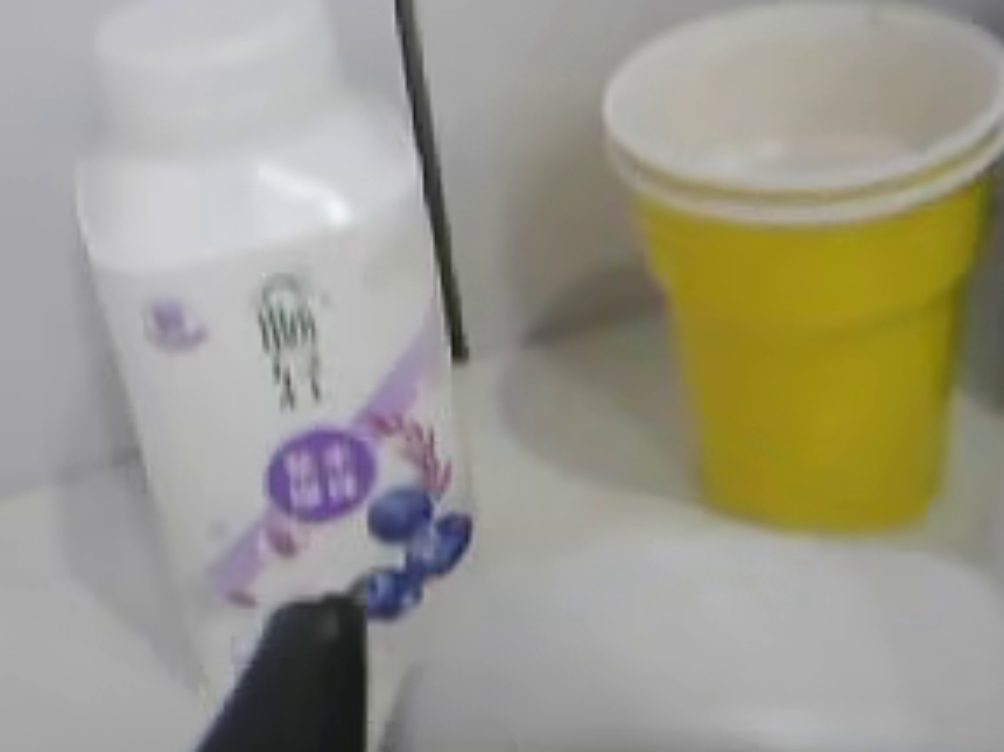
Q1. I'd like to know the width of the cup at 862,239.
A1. About 57 millimeters

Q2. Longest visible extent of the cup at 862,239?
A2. About 103 millimeters

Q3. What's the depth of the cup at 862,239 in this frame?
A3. About 289 millimeters

